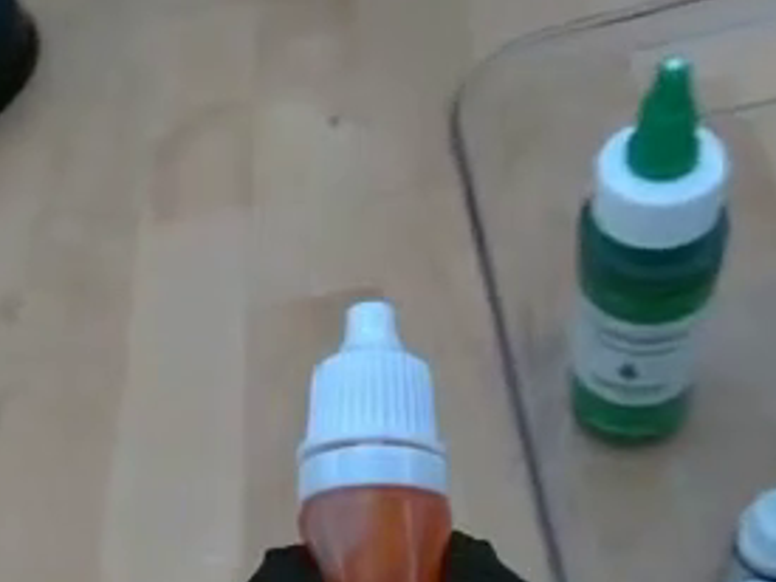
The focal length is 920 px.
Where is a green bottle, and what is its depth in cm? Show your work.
Position in the image: (656, 210)
Endpoints: (578, 245), (722, 254)
Span in the image = sqrt((722 - 578)^2 + (254 - 245)^2) = 144 px
Real span: about 3.2 cm
Distance = focal length * real span / span in the image = 920 * 3.2 / 144 = 20.4 cm
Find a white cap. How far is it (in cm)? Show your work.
Position in the image: (373, 444)
Endpoints: (310, 400), (431, 396)
Span in the image = sqrt((431 - 310)^2 + (400 - 396)^2) = 121 px
Real span: about 1.5 cm
Distance = focal length * real span / span in the image = 920 * 1.5 / 121 = 11.4 cm
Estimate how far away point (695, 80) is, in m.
0.357
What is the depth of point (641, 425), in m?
0.265
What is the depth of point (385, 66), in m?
0.404
